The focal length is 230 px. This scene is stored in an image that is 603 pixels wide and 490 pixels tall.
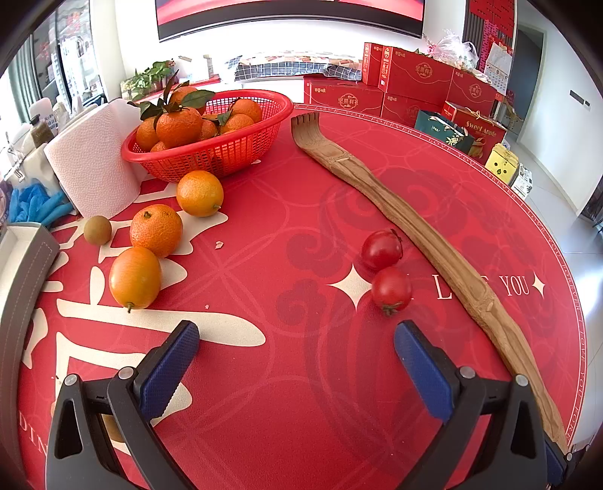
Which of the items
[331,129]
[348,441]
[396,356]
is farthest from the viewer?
[331,129]

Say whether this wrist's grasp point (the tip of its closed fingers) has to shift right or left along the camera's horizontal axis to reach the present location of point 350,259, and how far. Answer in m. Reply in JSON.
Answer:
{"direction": "right", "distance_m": 0.034}

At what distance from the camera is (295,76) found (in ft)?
3.513

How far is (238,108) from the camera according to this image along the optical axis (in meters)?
0.199

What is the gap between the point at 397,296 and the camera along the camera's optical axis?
4.24 inches

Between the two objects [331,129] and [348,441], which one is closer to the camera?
[348,441]

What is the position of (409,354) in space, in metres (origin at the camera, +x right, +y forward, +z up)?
(0.052, 0.090, -0.045)

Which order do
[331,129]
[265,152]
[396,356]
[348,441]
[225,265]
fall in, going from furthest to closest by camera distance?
[331,129] → [265,152] → [225,265] → [396,356] → [348,441]

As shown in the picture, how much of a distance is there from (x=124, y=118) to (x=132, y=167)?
0.054 meters

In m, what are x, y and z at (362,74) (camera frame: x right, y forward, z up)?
(0.404, 1.057, 1.124)

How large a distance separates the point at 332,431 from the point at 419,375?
48 mm

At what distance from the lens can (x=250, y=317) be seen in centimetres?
12.0

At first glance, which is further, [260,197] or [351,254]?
[260,197]

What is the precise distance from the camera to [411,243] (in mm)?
150

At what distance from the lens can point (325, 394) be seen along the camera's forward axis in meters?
0.096

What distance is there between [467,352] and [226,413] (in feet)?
0.451

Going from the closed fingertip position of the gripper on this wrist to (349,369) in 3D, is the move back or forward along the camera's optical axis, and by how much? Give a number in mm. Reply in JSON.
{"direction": "back", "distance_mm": 27}

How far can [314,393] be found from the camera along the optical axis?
0.096m

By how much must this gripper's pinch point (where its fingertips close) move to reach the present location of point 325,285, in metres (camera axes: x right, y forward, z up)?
(0.017, 0.001, 0.019)

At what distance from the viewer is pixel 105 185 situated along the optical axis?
0.477 ft

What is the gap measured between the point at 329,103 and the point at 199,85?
0.848 metres

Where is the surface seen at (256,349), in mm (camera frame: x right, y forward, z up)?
(-20, 109, -47)

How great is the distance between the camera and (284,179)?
19.0cm

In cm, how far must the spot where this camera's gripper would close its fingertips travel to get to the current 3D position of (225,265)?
5.3

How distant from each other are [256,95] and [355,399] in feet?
0.975

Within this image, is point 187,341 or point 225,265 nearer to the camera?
point 187,341

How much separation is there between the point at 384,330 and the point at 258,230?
101mm
